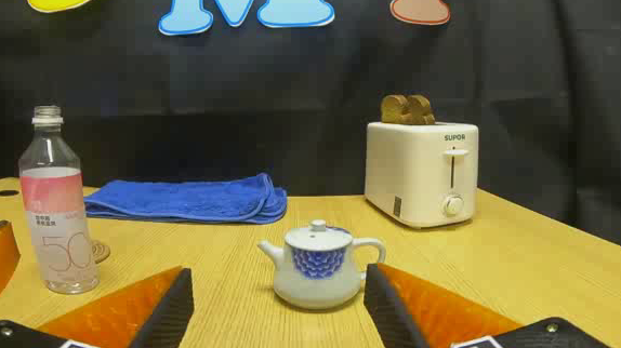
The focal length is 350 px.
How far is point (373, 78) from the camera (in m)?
0.667
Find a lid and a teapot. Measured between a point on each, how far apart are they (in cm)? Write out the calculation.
Lid: pixel (309, 238), depth ~ 27.5 cm
Teapot: pixel (319, 279), depth ~ 25.9 cm
Difference in the image plane ~ 3.8 cm
Depth difference = 27.5 - 25.9 = 1.6 cm
Total distance = sqrt(difference in the image plane**2 + depth difference**2) = sqrt(3.8**2 + 1.6**2) = 4.1 cm
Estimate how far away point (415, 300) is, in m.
0.107
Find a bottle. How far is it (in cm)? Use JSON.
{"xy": [50, 165], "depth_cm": 25.1}
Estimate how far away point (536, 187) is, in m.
0.627
